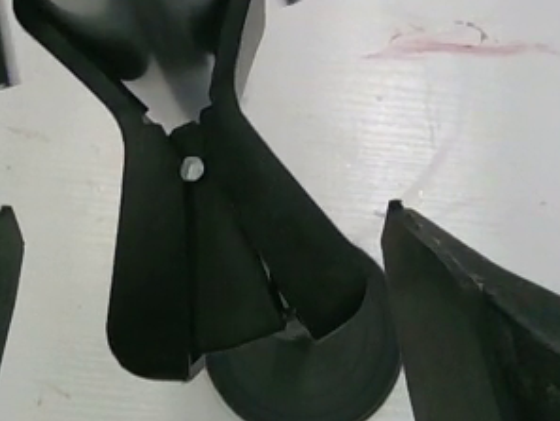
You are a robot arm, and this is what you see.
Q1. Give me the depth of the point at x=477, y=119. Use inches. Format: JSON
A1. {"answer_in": 17.2}

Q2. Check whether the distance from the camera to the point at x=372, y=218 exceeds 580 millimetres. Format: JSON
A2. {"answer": false}

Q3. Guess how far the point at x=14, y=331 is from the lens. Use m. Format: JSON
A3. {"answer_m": 0.426}

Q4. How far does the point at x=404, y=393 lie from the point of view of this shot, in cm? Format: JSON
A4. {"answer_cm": 40.5}

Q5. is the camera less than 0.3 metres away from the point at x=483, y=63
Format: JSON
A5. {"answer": false}

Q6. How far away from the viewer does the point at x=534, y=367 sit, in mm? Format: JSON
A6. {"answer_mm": 80}

